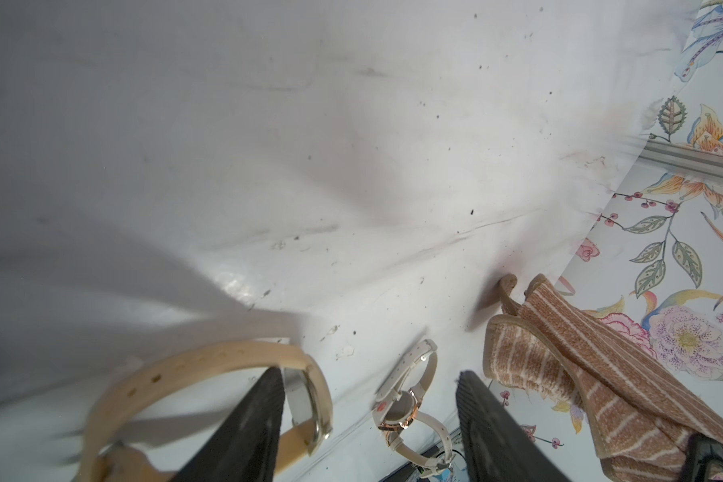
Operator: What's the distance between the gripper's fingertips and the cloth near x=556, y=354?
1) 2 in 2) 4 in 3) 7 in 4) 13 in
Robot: 3
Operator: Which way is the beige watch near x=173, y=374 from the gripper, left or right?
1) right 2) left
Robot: 2
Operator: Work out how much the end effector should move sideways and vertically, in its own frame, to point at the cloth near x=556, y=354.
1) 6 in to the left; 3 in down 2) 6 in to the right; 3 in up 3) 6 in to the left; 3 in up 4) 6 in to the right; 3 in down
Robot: 4
